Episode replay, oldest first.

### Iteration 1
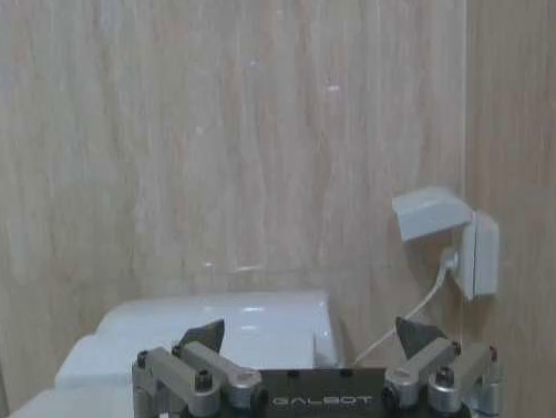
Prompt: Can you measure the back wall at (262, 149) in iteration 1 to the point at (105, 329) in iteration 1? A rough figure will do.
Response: 369 mm.


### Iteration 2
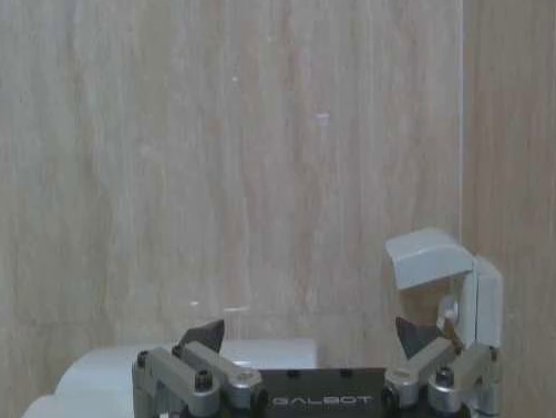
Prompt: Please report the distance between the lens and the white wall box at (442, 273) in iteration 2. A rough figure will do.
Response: 498 mm.

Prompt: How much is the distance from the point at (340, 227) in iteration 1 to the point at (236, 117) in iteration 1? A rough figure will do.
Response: 263 mm.

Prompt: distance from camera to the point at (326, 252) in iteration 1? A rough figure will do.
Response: 719 mm.

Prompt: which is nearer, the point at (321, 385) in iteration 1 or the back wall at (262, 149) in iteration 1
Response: The point at (321, 385) in iteration 1.

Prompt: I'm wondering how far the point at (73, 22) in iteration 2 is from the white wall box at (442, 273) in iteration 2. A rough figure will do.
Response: 721 mm.

